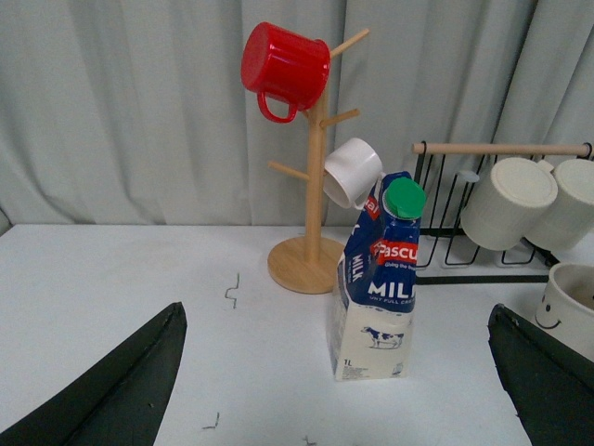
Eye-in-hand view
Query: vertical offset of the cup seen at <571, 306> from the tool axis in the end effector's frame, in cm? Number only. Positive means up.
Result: -17.3
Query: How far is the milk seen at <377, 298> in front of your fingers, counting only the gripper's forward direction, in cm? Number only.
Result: 15.5
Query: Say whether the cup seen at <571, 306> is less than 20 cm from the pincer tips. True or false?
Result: False
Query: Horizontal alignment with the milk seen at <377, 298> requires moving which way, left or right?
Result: right
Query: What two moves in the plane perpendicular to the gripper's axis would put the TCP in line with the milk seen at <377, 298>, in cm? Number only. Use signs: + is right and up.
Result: 5.7, -13.0
